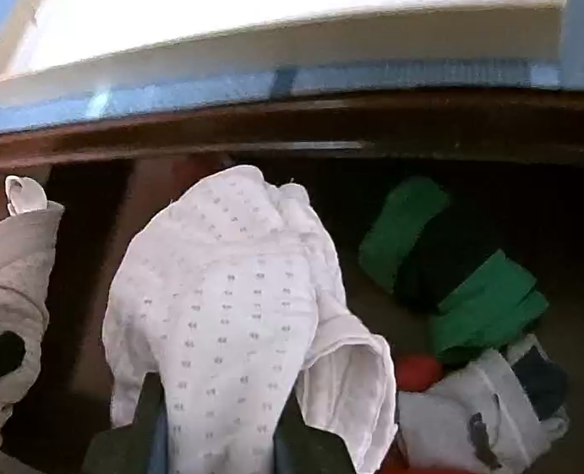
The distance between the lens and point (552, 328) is 0.254 m.
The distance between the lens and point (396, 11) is 0.161 m.
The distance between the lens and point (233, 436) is 0.099 m.
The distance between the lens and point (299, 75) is 0.199 m.
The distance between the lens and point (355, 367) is 0.135 m.
